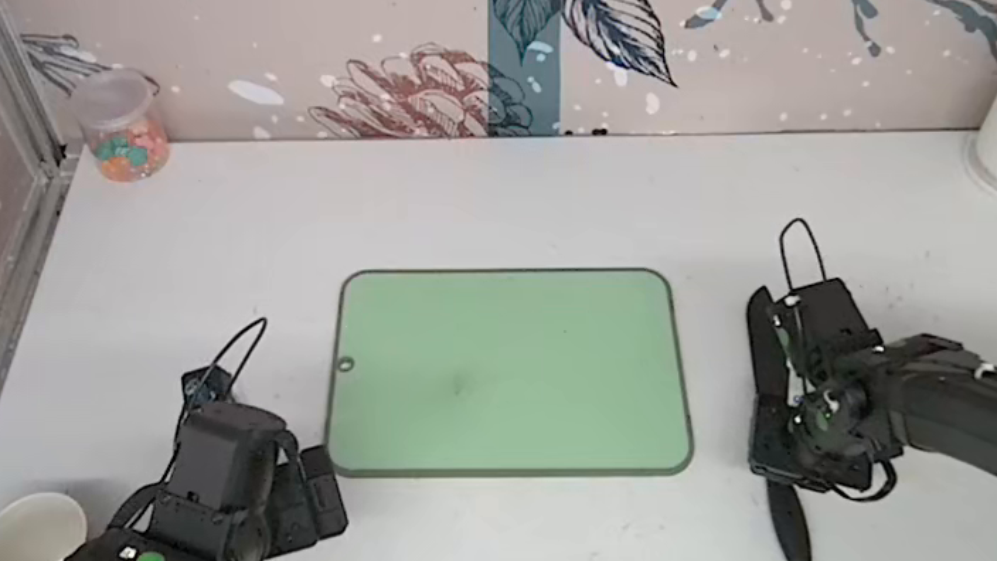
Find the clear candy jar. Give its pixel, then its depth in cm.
(126, 135), 118.9 cm
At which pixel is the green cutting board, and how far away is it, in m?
(435, 370), 1.010 m
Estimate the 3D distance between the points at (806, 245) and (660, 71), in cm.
41.6
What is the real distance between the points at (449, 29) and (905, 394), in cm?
67.8
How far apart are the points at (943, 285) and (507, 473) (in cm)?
52.7
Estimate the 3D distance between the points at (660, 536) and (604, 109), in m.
0.532
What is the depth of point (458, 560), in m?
0.910
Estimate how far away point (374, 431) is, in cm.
97.8
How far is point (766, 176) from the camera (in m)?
1.195
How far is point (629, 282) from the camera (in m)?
1.081
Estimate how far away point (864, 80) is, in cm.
124.0
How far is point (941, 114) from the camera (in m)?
1.218
